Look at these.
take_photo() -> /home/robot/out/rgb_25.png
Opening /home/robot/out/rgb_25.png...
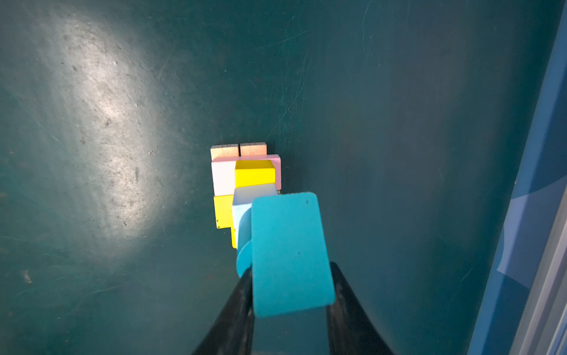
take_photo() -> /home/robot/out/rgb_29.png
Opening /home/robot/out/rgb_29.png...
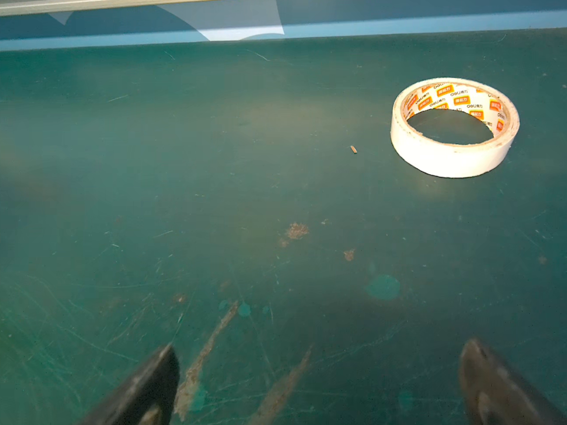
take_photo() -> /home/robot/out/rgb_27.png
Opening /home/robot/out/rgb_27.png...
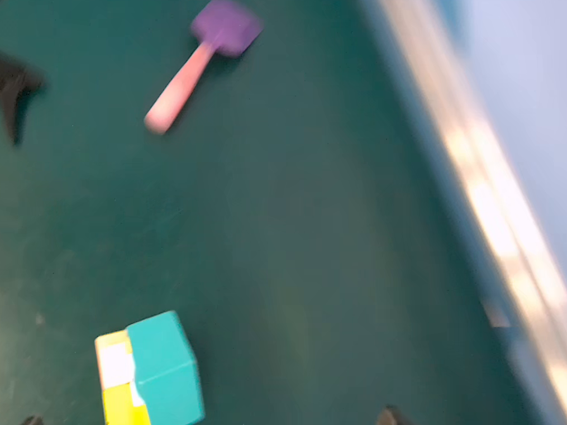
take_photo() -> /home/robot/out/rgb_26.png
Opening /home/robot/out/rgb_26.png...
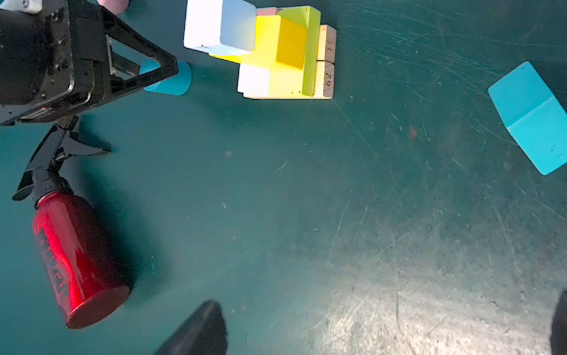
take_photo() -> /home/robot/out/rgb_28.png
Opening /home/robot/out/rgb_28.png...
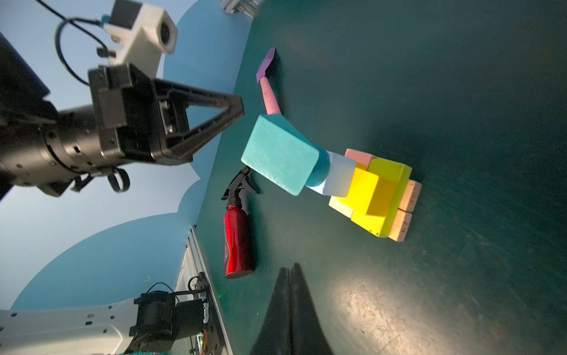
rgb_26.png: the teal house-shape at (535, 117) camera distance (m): 0.19
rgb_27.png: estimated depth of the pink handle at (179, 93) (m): 0.38
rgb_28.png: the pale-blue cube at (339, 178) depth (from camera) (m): 0.15
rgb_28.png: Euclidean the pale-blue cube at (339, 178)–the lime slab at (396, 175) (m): 0.05
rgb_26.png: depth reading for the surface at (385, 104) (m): 0.27
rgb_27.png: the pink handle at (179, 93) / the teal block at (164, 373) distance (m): 0.28
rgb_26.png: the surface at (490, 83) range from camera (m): 0.22
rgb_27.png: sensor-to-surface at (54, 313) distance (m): 0.29
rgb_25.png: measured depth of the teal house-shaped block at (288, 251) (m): 0.08
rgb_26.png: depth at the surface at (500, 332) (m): 0.23
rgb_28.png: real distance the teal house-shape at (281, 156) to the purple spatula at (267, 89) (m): 0.31
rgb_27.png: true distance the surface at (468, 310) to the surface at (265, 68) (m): 0.34
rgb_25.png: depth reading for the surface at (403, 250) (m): 0.28
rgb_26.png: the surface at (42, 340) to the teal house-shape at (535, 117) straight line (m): 0.53
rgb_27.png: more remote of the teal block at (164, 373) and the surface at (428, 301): surface at (428, 301)
